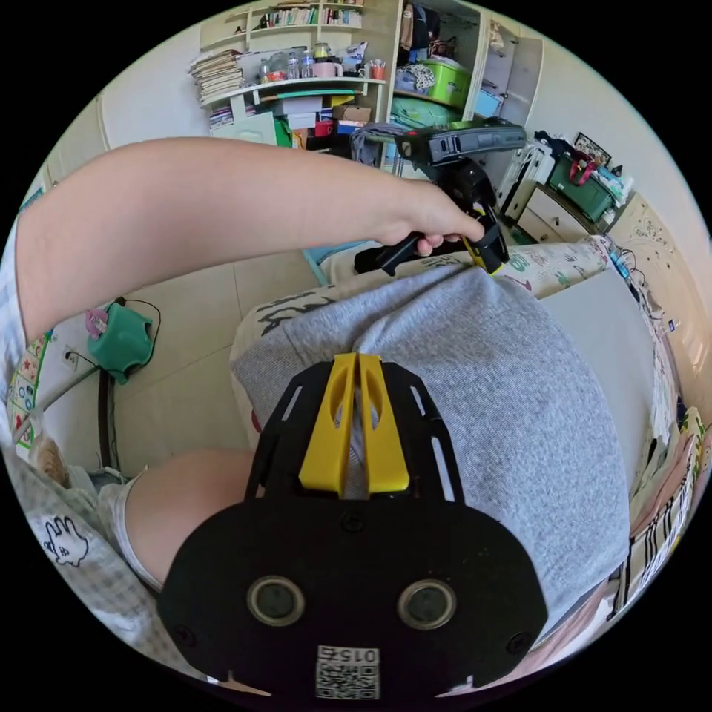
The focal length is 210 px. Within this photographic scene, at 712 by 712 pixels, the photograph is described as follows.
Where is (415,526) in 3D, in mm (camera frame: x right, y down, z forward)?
(15, 43, 44)

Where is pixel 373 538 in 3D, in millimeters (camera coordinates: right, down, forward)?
(4, 45, 42)

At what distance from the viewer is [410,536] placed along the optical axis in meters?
0.042

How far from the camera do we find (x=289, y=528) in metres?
0.043

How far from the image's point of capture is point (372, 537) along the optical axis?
42mm

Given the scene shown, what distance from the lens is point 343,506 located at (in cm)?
4.9

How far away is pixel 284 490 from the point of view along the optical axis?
0.187 feet

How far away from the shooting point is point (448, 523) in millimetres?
43

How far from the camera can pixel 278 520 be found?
4.4cm

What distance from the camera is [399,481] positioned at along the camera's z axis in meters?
0.060

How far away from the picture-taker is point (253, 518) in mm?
43
